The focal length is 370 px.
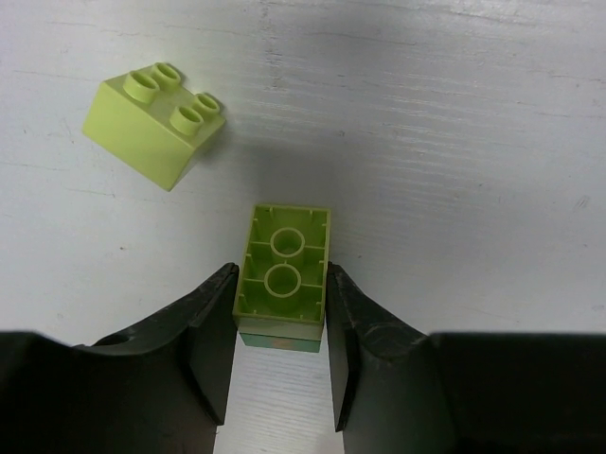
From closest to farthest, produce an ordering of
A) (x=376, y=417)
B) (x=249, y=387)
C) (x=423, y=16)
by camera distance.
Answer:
(x=376, y=417) → (x=423, y=16) → (x=249, y=387)

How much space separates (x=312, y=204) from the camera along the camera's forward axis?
0.150m

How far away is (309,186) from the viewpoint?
0.481 ft

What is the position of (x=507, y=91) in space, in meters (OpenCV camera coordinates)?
(0.068, -0.045, 0.118)

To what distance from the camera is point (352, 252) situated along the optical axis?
0.160 m

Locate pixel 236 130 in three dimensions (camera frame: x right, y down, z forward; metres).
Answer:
(-0.022, -0.037, 0.138)

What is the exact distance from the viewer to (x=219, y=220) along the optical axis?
6.35 inches

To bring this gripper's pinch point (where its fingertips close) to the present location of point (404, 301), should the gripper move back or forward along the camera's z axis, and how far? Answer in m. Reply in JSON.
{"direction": "forward", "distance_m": 0.021}

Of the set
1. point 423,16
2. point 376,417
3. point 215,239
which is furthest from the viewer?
point 215,239

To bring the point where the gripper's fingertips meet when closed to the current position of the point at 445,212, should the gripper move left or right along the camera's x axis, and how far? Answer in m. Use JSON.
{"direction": "right", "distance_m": 0.063}

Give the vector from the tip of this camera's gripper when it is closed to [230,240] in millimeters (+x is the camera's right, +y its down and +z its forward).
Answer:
(-24, -12, 17)

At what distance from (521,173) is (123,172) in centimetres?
15.4

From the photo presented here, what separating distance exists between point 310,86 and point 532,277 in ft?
0.392

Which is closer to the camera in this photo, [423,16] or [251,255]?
[423,16]

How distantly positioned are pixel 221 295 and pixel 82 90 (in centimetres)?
9.8

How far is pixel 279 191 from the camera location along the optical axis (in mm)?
149

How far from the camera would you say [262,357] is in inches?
8.11

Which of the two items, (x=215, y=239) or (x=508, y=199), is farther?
(x=215, y=239)

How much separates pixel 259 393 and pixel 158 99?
0.179 metres

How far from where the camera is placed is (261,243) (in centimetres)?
13.9

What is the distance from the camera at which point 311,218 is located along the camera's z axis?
14.6 cm

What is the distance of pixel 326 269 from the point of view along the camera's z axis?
13.4 cm

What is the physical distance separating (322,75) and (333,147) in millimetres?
25

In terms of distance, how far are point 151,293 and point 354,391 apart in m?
0.147

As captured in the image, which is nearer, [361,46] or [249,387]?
[361,46]

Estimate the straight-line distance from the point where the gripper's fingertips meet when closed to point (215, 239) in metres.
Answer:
0.038

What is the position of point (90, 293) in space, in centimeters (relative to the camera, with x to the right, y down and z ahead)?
(-11.1, 3.4, 19.9)
